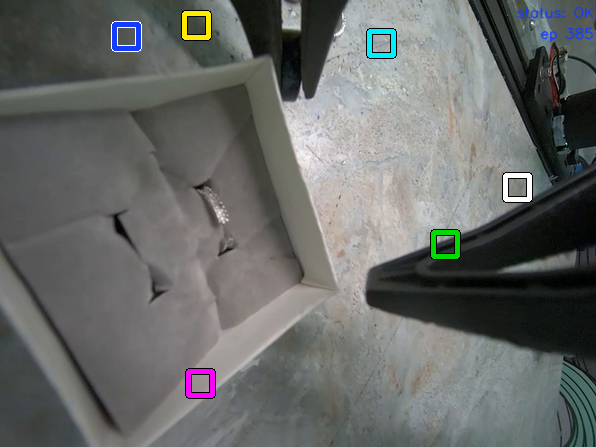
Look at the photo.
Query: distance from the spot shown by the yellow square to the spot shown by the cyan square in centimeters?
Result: Measured point to point, the spot shown by the yellow square and the spot shown by the cyan square are 11 centimeters apart.
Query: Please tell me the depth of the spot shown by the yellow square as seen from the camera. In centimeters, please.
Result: Looking through the camera, the spot shown by the yellow square is about 9 centimeters away.
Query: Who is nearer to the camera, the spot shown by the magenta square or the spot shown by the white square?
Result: Between the spot shown by the white square and the spot shown by the magenta square, the nearer to the camera turns out to be the spot shown by the magenta square.
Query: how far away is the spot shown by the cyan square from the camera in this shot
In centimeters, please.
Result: The spot shown by the cyan square has a depth from the camera of 15 centimeters.
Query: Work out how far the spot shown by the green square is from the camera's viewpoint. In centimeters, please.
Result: In camera coordinates, the spot shown by the green square has a depth of 7 centimeters.
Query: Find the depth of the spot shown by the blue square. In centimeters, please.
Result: The image puts the spot shown by the blue square at a depth of 8 centimeters.
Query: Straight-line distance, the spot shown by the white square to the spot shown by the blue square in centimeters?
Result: From the spot shown by the white square to the spot shown by the blue square it is 36 centimeters.
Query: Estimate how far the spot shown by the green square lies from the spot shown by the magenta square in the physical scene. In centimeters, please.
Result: A string stretched from the spot shown by the magenta square to the spot shown by the green square would measure 8 centimeters.
